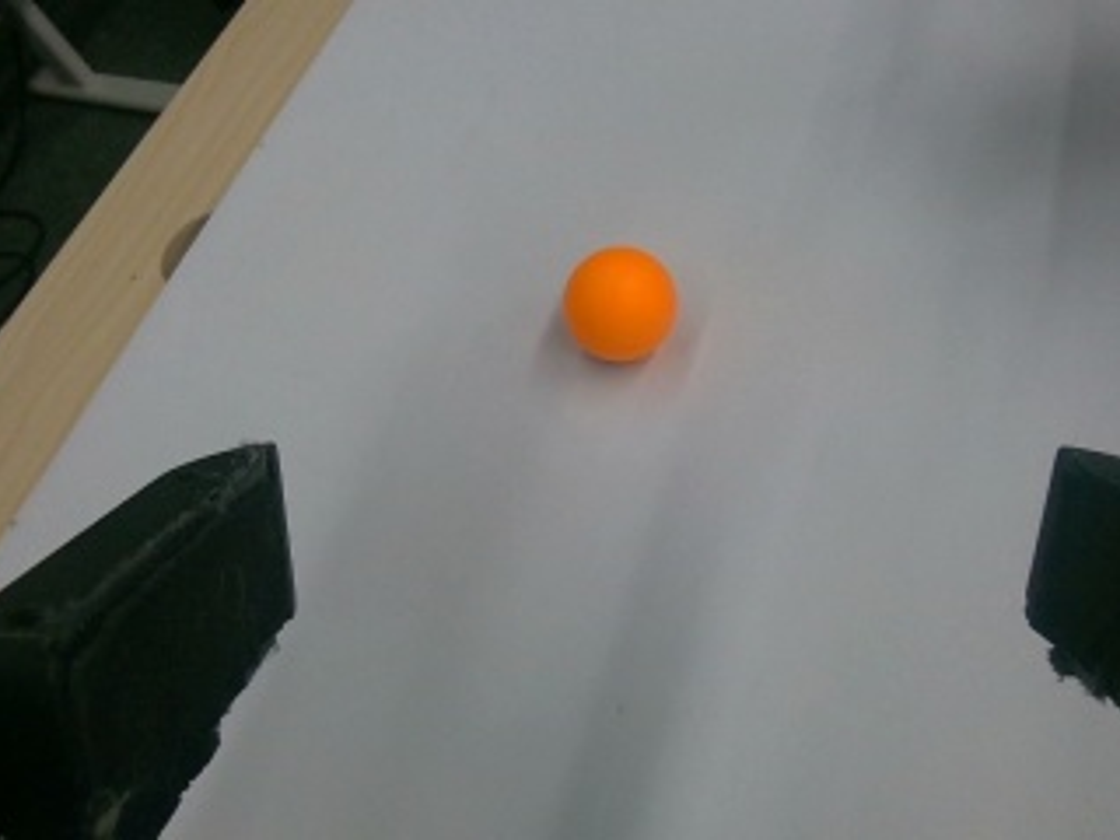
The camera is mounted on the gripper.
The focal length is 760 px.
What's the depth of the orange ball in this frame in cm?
approximately 25.8 cm
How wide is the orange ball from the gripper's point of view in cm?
approximately 3.9 cm
